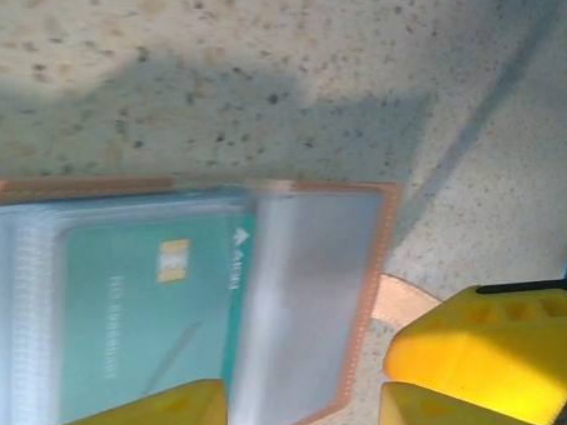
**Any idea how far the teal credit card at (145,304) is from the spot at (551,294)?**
about 12.0 centimeters

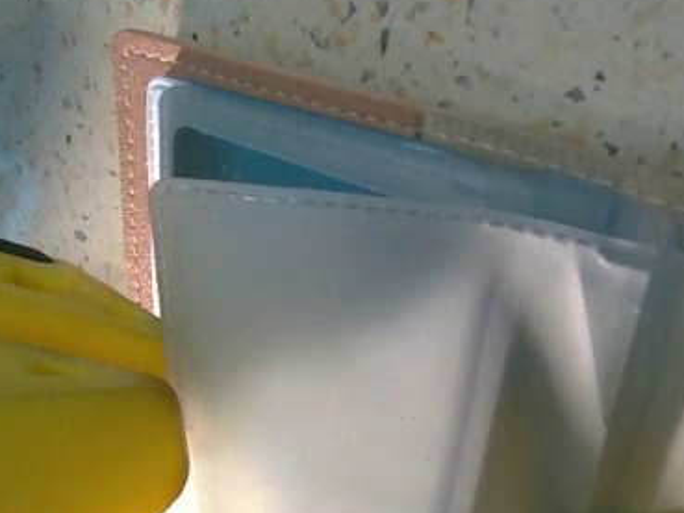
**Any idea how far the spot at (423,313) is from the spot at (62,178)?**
about 9.7 centimeters

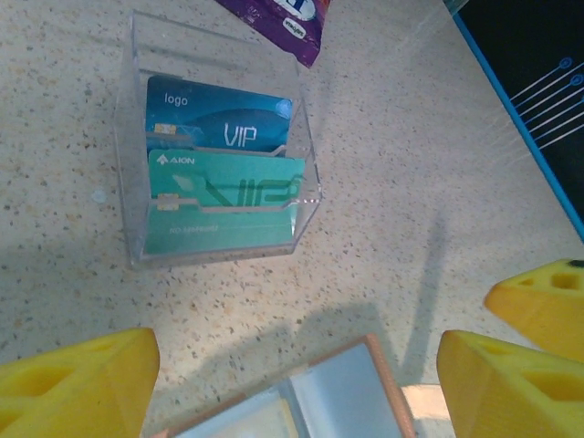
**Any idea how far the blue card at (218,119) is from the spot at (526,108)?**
about 66.6 centimeters

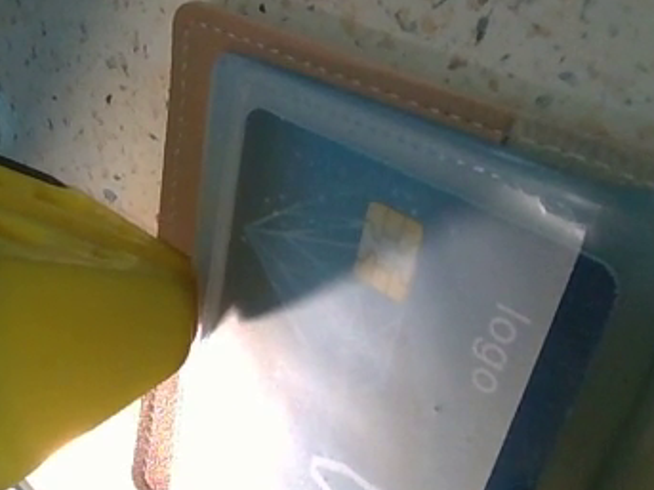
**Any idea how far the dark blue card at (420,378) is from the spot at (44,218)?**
about 6.3 centimeters

